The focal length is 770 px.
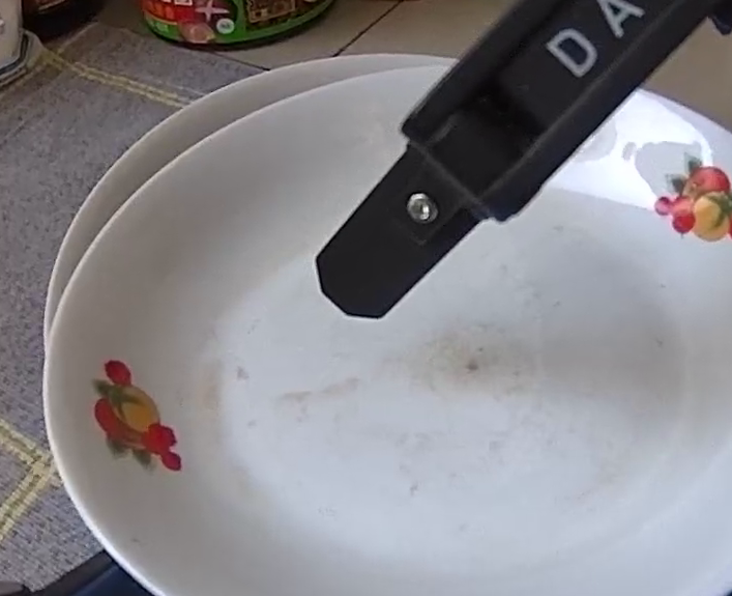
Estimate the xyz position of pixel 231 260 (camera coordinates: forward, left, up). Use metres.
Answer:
(0.203, 0.036, 0.010)

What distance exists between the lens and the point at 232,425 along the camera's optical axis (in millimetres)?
175

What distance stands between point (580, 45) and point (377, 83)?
13.0cm

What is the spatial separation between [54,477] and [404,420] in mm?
100

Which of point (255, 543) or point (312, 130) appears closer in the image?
point (255, 543)

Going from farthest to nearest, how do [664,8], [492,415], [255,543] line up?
[492,415]
[255,543]
[664,8]

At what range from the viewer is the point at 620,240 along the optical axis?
19.0cm

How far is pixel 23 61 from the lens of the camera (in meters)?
0.312

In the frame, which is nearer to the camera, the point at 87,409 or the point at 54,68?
the point at 87,409

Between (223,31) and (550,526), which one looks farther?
(223,31)

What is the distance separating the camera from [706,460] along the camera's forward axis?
14.2cm

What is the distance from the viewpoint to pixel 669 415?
15.8 cm

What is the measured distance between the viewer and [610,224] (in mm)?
194

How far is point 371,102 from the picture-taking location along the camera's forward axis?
0.215 m

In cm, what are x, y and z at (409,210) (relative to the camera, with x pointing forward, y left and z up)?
(13.4, -0.7, 1.5)

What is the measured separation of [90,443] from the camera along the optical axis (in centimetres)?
14.5

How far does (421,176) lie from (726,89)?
247 millimetres

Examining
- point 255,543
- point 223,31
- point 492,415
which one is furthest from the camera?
point 223,31

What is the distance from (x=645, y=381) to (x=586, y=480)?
2.8cm

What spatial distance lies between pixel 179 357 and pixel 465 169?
10.8 centimetres

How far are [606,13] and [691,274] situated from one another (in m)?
0.102

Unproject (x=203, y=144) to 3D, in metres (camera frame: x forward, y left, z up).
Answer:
(0.201, 0.043, 0.041)

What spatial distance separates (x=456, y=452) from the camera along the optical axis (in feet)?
0.554
